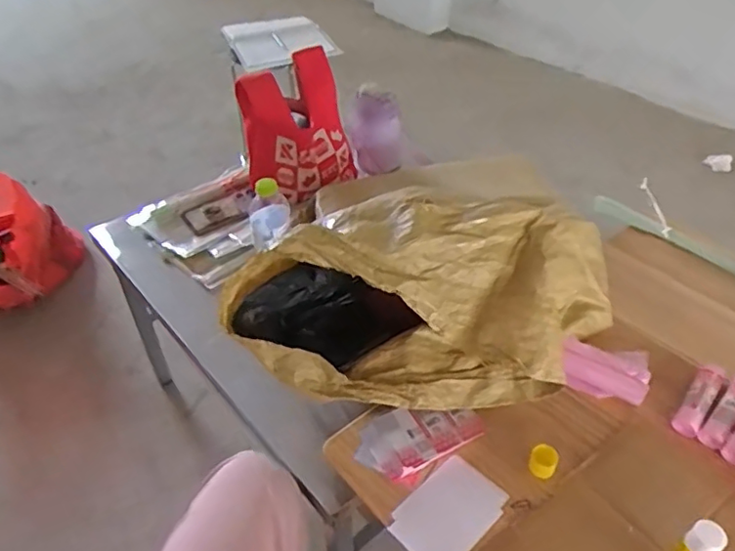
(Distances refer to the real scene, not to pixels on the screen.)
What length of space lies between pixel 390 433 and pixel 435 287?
7.54 inches

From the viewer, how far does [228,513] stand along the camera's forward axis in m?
0.717

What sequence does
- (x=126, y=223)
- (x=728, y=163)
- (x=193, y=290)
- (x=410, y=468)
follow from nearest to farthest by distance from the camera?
(x=410, y=468) < (x=193, y=290) < (x=126, y=223) < (x=728, y=163)

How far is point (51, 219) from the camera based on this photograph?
209.9 centimetres

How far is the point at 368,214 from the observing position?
0.797 m

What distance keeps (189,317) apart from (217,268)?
0.109 metres

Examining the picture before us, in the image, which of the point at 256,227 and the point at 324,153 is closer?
the point at 256,227

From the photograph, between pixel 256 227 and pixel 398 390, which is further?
pixel 256 227

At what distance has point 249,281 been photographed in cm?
76.1

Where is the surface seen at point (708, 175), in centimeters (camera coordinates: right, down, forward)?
(128.9, -37.9, 223.1)

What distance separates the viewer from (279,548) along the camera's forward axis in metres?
0.732

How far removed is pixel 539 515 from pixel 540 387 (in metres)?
0.152

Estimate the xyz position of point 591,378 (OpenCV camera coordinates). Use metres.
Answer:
(0.303, 0.139, 0.795)

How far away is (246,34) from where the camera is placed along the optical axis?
8.597ft

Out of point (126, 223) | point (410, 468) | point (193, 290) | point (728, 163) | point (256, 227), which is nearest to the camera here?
point (410, 468)

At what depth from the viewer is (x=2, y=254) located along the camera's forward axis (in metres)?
1.954

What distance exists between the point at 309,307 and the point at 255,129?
59.1 centimetres

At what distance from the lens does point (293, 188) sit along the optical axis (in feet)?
4.154

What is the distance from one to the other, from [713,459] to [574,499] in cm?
18.2

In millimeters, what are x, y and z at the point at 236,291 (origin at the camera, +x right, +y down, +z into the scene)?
(-168, 21, 754)

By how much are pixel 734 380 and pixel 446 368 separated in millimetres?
391

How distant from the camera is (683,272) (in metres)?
0.995

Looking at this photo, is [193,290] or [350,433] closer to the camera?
[350,433]
